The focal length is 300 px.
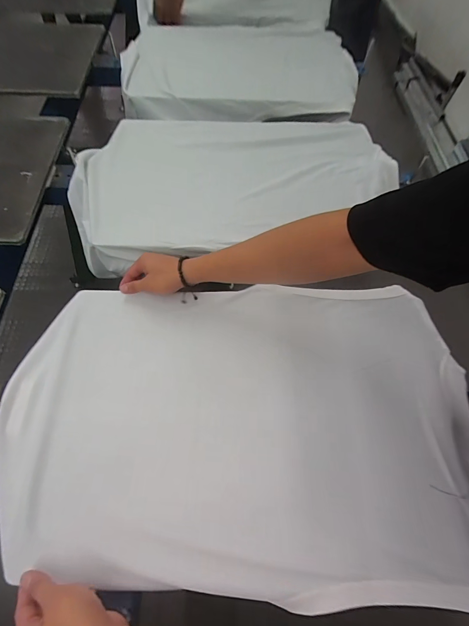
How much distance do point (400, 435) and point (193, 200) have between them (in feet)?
1.844

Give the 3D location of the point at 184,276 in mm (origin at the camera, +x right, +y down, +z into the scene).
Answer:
(-80, -54, 458)

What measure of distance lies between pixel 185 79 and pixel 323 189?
29.32 inches

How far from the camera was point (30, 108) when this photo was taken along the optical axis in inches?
32.58

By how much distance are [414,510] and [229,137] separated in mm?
780

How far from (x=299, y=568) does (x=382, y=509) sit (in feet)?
0.461

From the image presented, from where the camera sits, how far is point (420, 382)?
0.492m

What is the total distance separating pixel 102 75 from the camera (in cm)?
90.0

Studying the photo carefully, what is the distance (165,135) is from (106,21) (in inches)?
28.73

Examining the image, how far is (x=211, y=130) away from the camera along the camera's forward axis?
74.5cm

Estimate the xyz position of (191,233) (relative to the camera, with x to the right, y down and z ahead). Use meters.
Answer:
(-0.087, -0.152, 0.591)

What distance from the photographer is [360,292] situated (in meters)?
0.552

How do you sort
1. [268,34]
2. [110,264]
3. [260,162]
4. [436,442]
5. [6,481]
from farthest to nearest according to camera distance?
[268,34], [260,162], [110,264], [436,442], [6,481]

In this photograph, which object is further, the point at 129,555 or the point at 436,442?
the point at 436,442

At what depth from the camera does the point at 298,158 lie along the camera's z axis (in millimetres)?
727

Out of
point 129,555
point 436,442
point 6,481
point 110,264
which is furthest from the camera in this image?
point 110,264

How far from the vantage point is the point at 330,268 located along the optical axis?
1.277ft

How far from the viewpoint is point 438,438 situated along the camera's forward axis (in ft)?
1.480

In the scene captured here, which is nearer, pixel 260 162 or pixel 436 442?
pixel 436 442

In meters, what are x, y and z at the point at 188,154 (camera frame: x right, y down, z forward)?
(-0.111, -0.356, 0.700)

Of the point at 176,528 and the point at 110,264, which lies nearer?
the point at 176,528

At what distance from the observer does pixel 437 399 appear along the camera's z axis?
0.478 metres

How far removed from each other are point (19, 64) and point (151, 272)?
1159 millimetres
